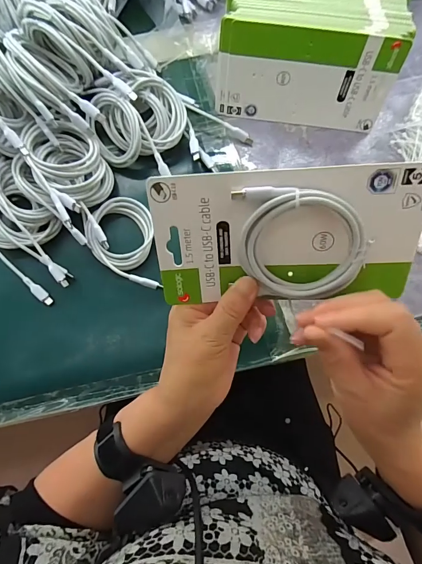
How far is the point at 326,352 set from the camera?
0.728 feet

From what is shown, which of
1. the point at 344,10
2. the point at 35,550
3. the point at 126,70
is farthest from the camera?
the point at 126,70

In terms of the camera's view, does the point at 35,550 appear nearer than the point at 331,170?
No

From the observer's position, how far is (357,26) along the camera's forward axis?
363 mm

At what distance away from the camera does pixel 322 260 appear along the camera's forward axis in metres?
0.25

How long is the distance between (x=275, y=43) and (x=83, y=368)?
41.3 centimetres

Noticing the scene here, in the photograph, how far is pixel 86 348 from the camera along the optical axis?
40.4cm

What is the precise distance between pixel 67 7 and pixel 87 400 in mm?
417

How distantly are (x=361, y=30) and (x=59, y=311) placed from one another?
0.43 metres

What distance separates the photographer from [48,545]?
0.26 metres

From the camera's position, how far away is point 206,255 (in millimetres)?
260

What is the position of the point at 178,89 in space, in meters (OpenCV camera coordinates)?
(-0.042, -0.247, 0.466)

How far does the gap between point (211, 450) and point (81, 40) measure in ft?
1.62

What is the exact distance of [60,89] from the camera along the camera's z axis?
0.38 m

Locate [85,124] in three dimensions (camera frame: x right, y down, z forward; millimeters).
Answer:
(-139, -172, 396)

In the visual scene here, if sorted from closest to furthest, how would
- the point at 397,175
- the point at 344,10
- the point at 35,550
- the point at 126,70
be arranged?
the point at 397,175 → the point at 35,550 → the point at 344,10 → the point at 126,70

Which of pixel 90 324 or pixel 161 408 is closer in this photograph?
pixel 161 408

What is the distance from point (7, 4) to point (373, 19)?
40.6 cm

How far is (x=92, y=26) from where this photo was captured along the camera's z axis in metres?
0.39

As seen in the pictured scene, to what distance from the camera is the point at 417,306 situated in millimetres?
389

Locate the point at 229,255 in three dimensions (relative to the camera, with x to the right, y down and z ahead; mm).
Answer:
(14, -19, 259)

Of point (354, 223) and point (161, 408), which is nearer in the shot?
point (354, 223)

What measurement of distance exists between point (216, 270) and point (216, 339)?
2.04 inches
